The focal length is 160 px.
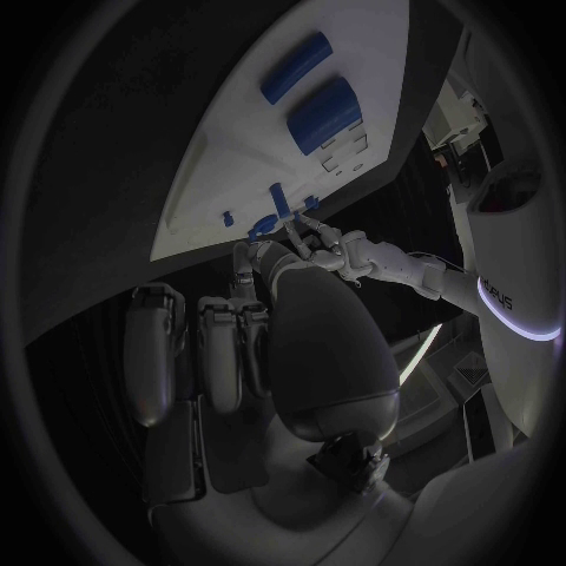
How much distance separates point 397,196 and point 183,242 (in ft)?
5.12

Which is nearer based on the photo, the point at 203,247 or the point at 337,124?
the point at 337,124

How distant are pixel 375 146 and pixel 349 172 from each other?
73mm

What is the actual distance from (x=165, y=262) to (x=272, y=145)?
26.9cm

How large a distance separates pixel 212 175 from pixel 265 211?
0.596 ft

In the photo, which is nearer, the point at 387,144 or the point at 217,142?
the point at 217,142

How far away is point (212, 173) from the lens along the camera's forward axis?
121mm

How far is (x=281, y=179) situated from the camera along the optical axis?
7.60 inches

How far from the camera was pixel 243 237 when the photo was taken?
39.8cm

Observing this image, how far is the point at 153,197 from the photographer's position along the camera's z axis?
0.402 feet

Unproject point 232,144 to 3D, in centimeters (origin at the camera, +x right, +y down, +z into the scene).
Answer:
(-3.9, -9.3, 11.1)

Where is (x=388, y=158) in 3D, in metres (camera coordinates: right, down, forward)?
(0.280, -0.255, 0.303)

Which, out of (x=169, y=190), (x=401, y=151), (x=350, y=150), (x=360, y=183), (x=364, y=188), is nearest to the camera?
(x=169, y=190)

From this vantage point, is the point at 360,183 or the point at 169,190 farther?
the point at 360,183

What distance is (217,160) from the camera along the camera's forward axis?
110mm

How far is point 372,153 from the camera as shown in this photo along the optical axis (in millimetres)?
240

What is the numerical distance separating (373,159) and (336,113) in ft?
0.86

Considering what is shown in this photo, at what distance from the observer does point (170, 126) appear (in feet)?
0.24

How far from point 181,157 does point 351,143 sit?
19.0 cm

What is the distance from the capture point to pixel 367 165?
0.29m

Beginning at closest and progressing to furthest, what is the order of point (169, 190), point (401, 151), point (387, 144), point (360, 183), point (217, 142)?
point (217, 142)
point (169, 190)
point (387, 144)
point (401, 151)
point (360, 183)

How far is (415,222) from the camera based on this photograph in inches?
42.11

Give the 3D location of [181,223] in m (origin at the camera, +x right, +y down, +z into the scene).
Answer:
(-0.113, -0.054, 0.157)
